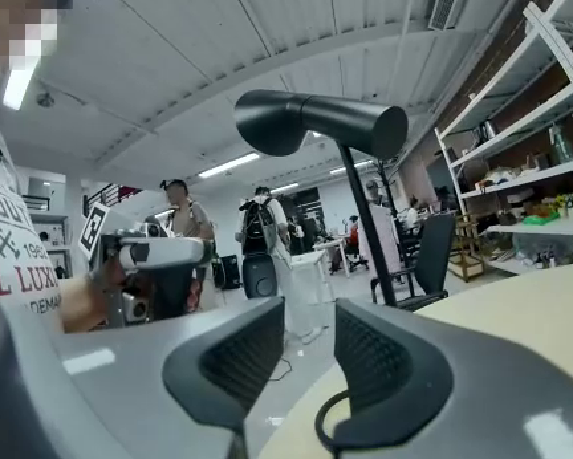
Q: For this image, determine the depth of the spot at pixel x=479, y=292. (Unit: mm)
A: Approximately 474 mm.
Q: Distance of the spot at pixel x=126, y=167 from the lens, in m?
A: Approximately 3.187 m.
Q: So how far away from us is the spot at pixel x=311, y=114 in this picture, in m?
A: Approximately 0.202 m.
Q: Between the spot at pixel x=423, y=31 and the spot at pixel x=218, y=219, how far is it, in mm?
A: Approximately 5378 mm.
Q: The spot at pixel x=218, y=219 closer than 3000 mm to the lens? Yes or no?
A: No.
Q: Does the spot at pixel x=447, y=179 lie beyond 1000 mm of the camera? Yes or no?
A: Yes.
